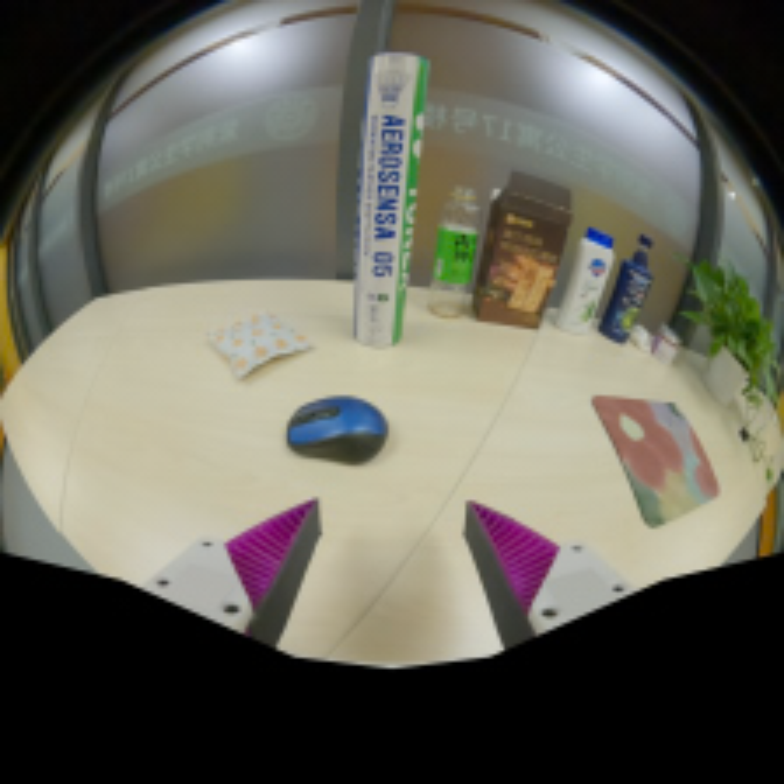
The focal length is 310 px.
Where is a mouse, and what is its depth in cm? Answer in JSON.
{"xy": [351, 432], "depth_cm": 25.1}
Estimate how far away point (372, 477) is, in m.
0.256
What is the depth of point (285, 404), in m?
0.313
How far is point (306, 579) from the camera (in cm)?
18.3
